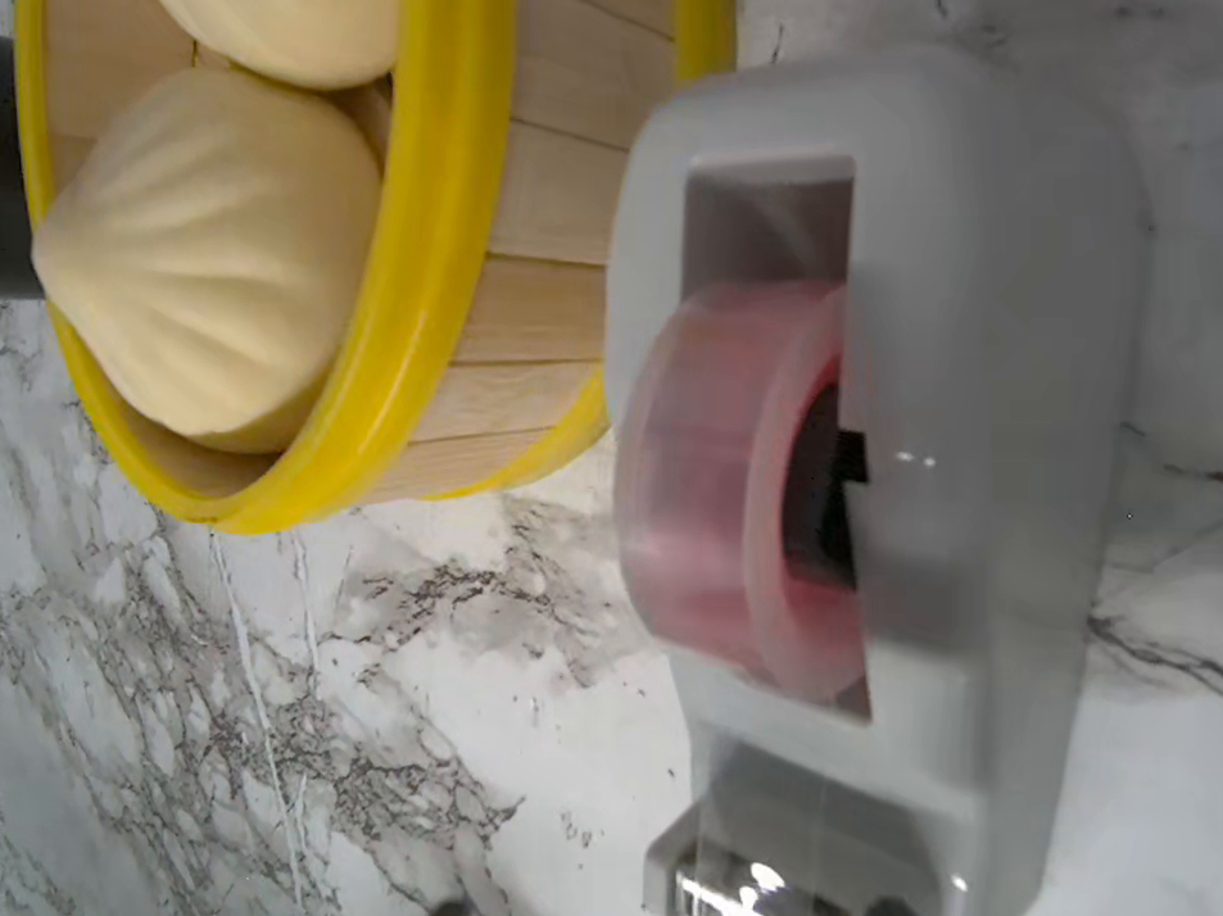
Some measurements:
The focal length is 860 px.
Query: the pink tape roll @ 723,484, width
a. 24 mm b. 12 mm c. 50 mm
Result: a
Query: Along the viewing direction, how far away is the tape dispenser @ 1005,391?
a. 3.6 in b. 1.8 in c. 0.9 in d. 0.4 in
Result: a
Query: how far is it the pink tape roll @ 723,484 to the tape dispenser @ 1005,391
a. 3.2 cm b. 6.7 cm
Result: a
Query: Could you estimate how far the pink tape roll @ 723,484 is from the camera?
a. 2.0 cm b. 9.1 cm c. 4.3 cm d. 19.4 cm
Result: b
